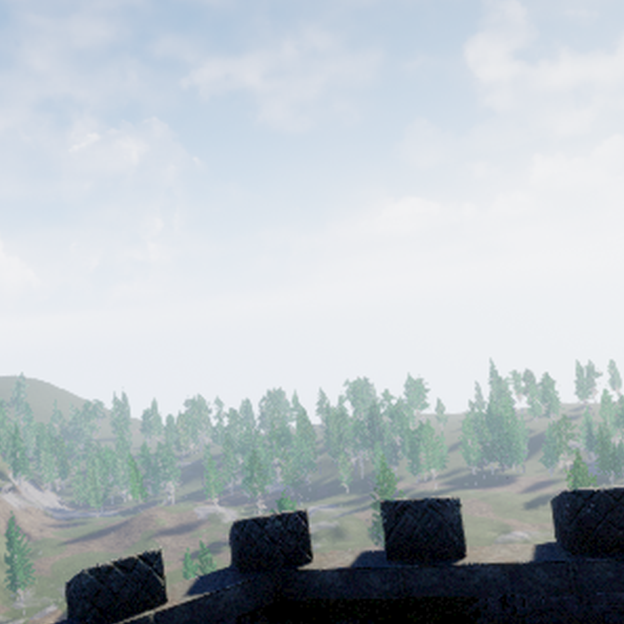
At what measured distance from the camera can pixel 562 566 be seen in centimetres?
1127

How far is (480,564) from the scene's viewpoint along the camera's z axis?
11468mm

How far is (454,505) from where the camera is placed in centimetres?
1183

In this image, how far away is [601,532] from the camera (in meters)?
11.5

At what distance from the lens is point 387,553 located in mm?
11992

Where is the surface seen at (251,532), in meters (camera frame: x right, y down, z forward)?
(-1.17, 4.04, 11.95)

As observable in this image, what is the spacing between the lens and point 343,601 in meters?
11.8

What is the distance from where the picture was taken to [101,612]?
10141 millimetres

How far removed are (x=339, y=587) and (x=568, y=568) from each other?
12.3 feet

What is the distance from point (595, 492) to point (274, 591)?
18.6ft

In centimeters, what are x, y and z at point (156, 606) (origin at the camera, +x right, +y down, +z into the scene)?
(-260, 487, 1068)

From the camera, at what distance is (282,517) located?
1212 centimetres

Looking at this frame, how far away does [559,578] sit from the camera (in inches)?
444

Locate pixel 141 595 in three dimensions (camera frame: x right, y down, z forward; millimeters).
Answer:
(-2811, 4654, 10554)
